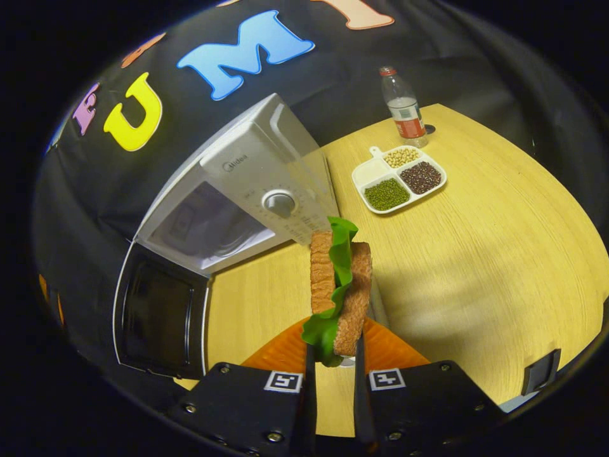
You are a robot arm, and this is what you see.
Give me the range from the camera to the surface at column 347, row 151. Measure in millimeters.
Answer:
About 479 mm
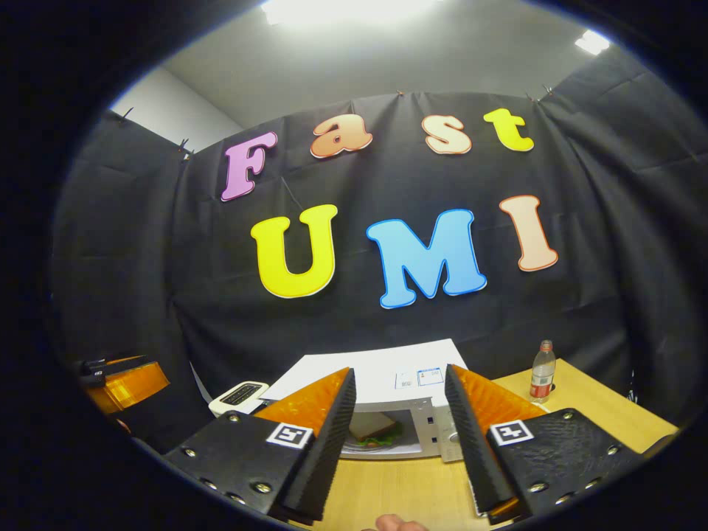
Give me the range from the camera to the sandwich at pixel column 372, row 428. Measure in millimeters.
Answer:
About 416 mm
